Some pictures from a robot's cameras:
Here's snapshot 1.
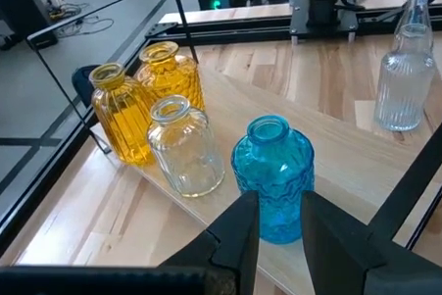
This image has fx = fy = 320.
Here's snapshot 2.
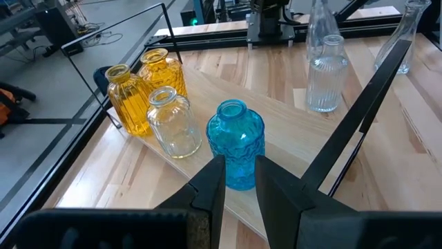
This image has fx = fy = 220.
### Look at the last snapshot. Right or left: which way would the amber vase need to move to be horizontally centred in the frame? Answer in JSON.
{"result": "right"}

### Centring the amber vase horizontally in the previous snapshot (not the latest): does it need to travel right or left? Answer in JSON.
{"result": "right"}

